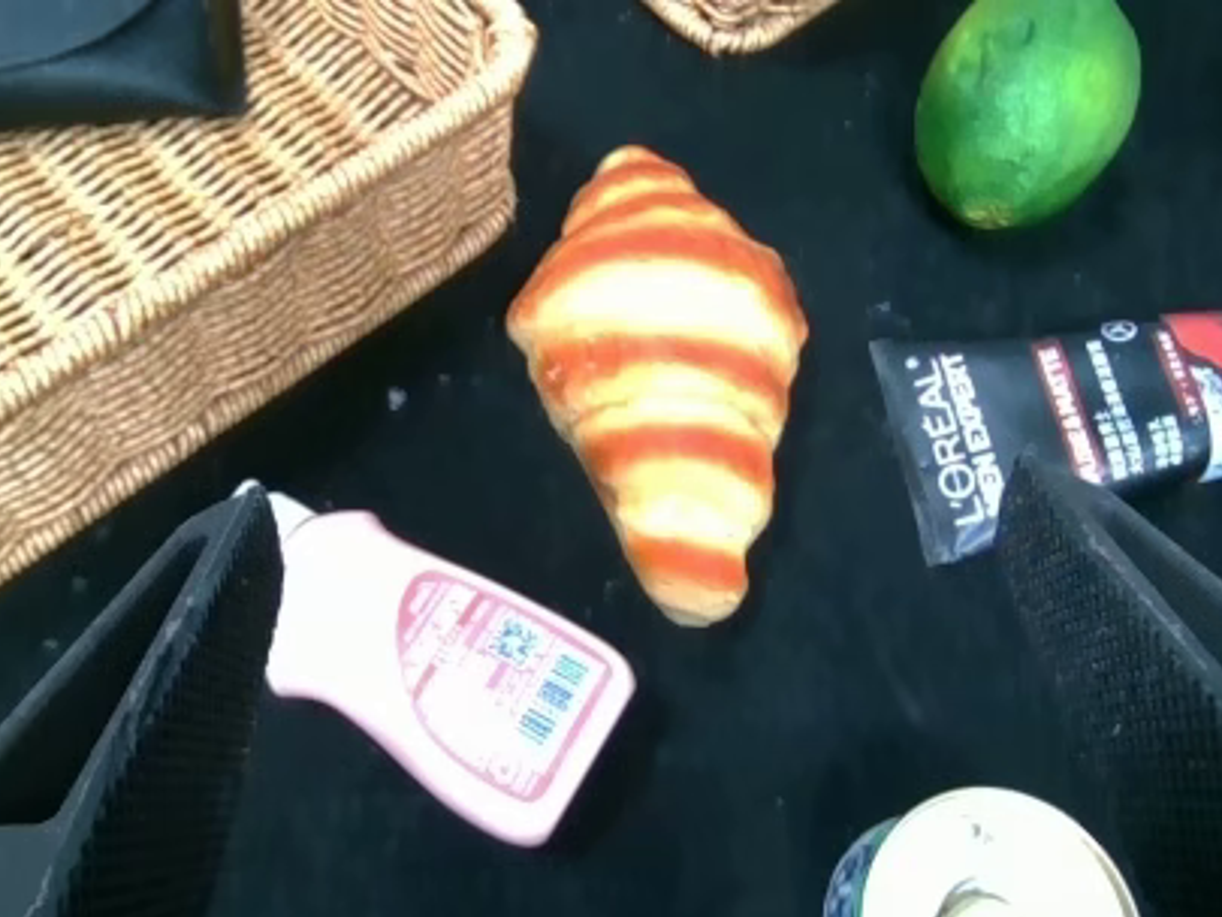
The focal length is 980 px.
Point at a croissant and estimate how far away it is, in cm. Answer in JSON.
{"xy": [656, 327], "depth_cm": 25.9}
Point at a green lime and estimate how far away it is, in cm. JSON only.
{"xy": [1033, 88], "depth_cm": 29.0}
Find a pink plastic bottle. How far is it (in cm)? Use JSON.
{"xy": [481, 689], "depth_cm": 23.3}
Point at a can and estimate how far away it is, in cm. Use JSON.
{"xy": [979, 915], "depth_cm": 22.1}
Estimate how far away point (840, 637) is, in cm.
27.8
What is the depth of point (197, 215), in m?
0.30
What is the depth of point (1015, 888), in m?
0.22
